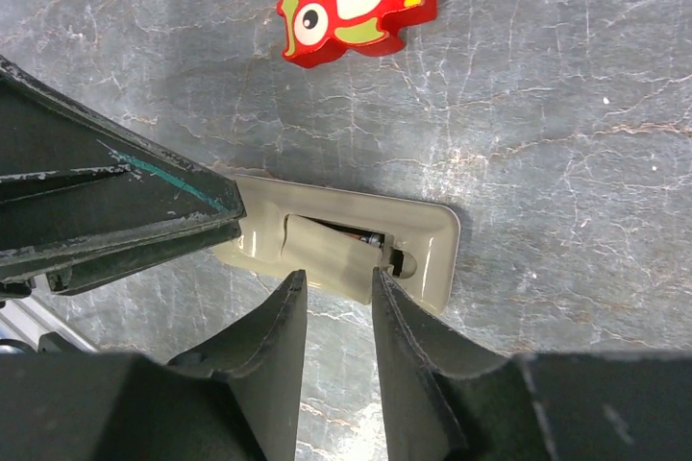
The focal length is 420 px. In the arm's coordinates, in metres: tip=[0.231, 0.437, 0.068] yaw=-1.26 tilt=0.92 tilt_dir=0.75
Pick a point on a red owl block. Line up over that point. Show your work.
Red owl block: at (332, 26)
Spot straight below the gripper: (352, 274)
Gap right in the picture: about -0.021 m
Gap up in the picture: about 0.103 m
Picture right, in the arm's axes = (cos(yaw), sin(yaw)) = (cos(-1.26), sin(-1.26)) = (0.306, -0.952)
Picture up, in the arm's axes = (-sin(yaw), cos(yaw)) = (0.952, 0.306)
Move = gap right * picture right + gap up * picture up = -0.021 * (0.306, -0.952) + 0.103 * (0.952, 0.306) = (0.092, 0.052) m
Target = tip + move = (0.231, 0.437) + (0.092, 0.052) = (0.323, 0.489) m
Length of the move = sqrt(0.092^2 + 0.052^2) = 0.106 m
Lined up before the move (within 0.02 m)? 0.106 >= 0.02, so no
